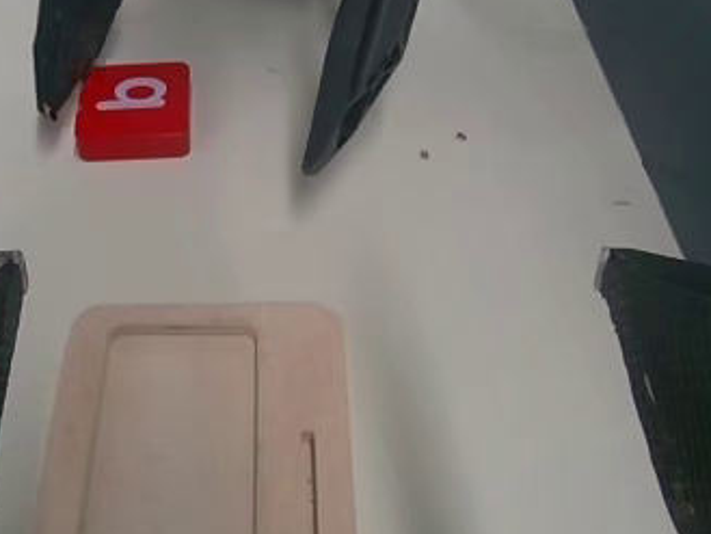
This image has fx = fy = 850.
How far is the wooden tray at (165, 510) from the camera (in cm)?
17.6
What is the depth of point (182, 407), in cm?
19.3
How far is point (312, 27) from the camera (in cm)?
28.9
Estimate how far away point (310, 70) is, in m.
0.274
